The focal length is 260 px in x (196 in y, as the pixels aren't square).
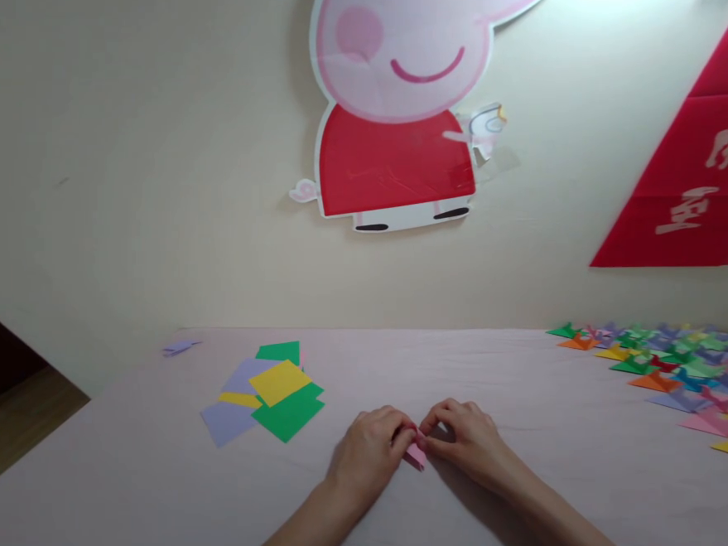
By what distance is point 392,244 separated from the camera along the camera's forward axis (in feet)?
1.545

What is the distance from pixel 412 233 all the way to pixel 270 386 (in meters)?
0.433

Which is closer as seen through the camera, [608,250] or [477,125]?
[477,125]

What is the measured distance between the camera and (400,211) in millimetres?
432

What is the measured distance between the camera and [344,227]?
452mm

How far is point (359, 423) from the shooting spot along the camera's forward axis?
1.072ft

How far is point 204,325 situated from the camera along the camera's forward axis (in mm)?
583

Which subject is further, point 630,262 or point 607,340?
point 607,340

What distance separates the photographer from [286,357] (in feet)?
1.691

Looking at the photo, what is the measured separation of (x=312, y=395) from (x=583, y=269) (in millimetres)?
570

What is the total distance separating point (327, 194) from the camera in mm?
416

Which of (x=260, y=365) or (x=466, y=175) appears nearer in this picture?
(x=466, y=175)

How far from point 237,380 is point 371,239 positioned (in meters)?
0.418

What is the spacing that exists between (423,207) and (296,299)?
0.347m

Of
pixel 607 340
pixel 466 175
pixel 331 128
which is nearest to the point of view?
pixel 331 128

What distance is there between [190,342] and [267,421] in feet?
1.049

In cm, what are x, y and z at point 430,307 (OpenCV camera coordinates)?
(13.7, 9.7, 56.5)

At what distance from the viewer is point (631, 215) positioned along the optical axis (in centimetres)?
44.8

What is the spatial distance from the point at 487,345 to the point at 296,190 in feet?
1.728

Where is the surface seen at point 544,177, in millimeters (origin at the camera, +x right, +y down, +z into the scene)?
(266, -188, 413)

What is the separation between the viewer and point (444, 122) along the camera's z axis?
0.354 metres

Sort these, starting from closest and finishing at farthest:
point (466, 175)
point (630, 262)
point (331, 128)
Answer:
1. point (331, 128)
2. point (466, 175)
3. point (630, 262)

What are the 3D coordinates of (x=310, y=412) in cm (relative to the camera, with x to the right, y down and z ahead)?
(-8.5, 28.9, 39.7)
